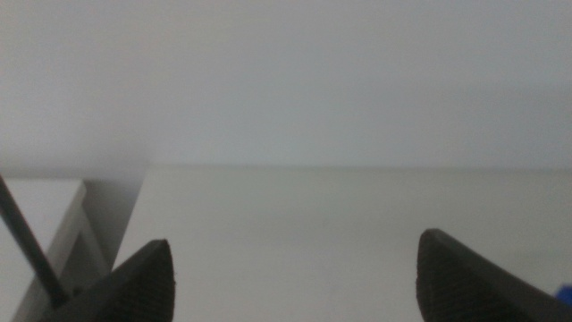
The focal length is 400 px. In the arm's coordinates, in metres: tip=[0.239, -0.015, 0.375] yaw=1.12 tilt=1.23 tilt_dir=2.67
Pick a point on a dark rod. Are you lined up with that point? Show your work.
Dark rod: pixel (12, 217)
Where the gripper would land if it went straight down: below the picture
Gap right in the picture ≈ -0.282 m
Gap up in the picture ≈ 0.224 m
Picture right, in the arm's axes = (cos(yaw), sin(yaw)) = (cos(1.12), sin(1.12)) = (0.436, 0.900)
Picture up, in the arm's axes = (-sin(yaw), cos(yaw)) = (-0.900, 0.436)
Move = gap right * picture right + gap up * picture up = -0.282 * (0.436, 0.900) + 0.224 * (-0.900, 0.436) = (-0.325, -0.156) m
Target = tip + move = (0.239, -0.015) + (-0.325, -0.156) = (-0.086, -0.171) m
Length of the move = sqrt((-0.325)^2 + (-0.156)^2) = 0.361 m
Lined up (within 0.02 m)? 0.361 >= 0.02, so no
